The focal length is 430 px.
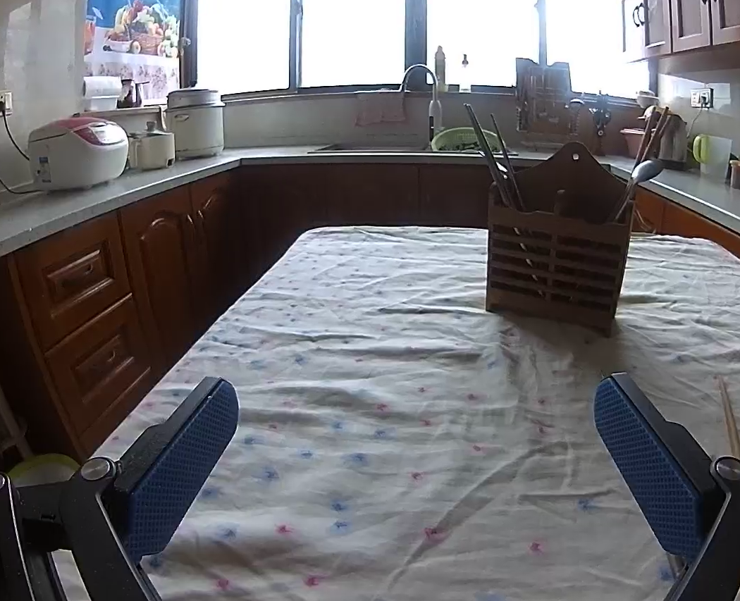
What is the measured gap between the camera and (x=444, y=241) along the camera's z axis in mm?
685

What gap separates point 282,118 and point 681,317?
2.065 m

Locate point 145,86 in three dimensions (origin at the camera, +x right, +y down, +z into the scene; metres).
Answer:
(-1.189, -1.051, 1.828)

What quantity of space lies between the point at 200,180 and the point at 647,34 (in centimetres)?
188.9

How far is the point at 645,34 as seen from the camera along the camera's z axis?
1316 mm

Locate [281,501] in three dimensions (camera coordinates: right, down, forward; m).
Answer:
(-0.054, 0.120, 0.237)

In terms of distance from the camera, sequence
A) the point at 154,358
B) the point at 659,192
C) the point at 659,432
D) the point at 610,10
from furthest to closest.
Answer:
1. the point at 610,10
2. the point at 154,358
3. the point at 659,192
4. the point at 659,432

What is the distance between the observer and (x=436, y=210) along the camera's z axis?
1552 mm

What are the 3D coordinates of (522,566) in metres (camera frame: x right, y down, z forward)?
(0.074, 0.140, 0.185)

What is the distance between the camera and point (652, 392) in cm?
29.9

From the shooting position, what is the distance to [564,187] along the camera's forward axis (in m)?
0.423

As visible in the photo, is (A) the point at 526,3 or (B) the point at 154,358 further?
(A) the point at 526,3

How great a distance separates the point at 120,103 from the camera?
1537mm

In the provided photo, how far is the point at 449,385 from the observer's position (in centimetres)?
34.2

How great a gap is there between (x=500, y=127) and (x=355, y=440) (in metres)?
1.867

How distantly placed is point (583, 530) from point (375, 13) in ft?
7.809

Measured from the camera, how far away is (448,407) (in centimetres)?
31.4

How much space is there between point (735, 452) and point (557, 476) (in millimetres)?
143

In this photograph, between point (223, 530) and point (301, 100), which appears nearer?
point (223, 530)

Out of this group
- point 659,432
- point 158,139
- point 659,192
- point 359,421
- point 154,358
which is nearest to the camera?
point 659,432

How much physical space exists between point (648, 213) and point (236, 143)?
6.470 ft

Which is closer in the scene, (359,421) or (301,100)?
(359,421)

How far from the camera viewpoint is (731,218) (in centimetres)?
64.9
